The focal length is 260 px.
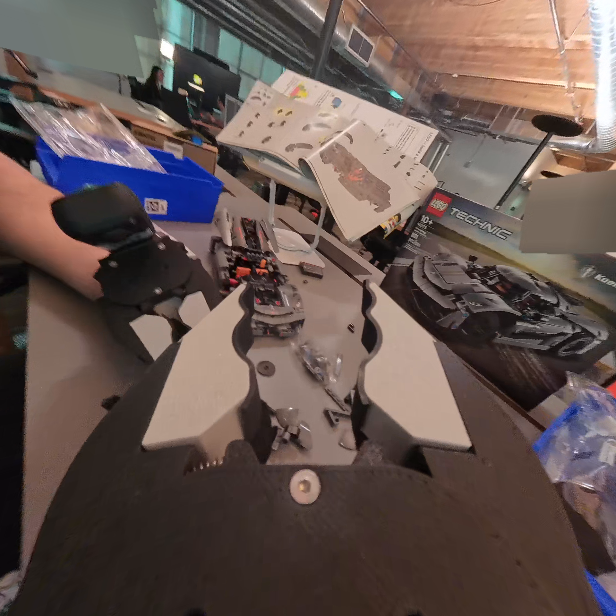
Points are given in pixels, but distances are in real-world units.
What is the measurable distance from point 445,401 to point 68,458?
0.264m

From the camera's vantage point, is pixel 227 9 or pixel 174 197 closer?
pixel 174 197

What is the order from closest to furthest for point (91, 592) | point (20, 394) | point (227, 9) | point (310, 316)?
point (91, 592) < point (20, 394) < point (310, 316) < point (227, 9)

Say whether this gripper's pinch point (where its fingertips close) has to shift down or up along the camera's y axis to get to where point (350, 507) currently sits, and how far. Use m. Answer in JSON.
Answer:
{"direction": "down", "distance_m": 0.051}

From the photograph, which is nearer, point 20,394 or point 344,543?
point 344,543

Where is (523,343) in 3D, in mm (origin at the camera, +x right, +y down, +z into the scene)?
(373, 61, 448)

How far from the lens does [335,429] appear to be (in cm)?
29.2

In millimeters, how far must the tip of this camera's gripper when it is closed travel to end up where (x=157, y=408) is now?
102

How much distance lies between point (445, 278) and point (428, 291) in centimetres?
4.5

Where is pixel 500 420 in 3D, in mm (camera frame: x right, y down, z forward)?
(49, 29, 66)

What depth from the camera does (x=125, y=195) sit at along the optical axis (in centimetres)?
16.0

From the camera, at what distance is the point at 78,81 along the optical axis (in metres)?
2.018

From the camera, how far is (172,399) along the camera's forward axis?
7.0 centimetres

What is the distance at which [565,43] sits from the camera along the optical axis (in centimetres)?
328.3

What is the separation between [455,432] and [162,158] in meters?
0.838

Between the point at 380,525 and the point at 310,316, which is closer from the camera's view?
the point at 380,525

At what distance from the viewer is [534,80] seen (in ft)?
13.917

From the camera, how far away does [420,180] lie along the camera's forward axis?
1.912 ft

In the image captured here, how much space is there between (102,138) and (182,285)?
562 mm

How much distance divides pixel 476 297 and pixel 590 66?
18.246 feet

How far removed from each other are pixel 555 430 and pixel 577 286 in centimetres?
24.1

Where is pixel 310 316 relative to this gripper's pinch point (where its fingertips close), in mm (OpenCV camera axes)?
(3, 30, 311)

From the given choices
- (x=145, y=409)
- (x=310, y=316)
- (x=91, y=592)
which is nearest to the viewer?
(x=91, y=592)

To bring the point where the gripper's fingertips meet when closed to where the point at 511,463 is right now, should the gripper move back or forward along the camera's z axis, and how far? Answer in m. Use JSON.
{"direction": "back", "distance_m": 0.095}

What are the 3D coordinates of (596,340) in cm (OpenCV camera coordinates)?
(42.5, 4.8, 38.1)

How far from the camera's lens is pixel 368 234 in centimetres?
228.4

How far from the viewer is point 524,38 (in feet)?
11.846
